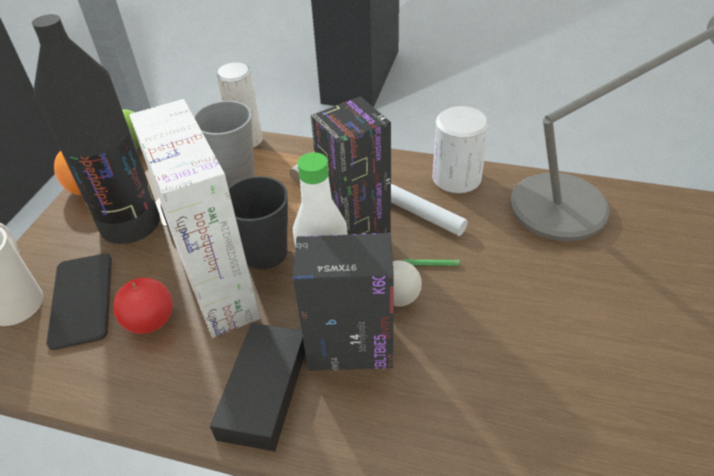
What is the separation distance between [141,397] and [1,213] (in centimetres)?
173.9

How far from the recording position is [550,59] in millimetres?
2798

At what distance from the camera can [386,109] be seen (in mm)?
2561

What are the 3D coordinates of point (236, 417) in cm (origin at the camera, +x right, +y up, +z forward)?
(-12.6, -18.7, 63.9)

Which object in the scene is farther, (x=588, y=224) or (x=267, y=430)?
(x=588, y=224)

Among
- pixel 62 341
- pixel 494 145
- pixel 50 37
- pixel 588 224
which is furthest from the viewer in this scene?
pixel 494 145

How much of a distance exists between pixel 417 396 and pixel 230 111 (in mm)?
506

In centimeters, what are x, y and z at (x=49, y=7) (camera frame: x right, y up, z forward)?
(-169.3, 127.1, 338.3)

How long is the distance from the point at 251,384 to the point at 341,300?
0.144 metres

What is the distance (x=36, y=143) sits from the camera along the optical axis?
7.279 feet

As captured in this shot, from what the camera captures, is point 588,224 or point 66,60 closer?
point 66,60

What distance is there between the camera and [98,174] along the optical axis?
2.565 ft

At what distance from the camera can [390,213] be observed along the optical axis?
2.657 feet

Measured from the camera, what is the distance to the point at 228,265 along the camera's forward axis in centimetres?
68.6

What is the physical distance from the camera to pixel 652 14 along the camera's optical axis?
3064mm

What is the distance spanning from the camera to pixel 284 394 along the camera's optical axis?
657mm

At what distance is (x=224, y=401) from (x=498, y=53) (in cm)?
255.1
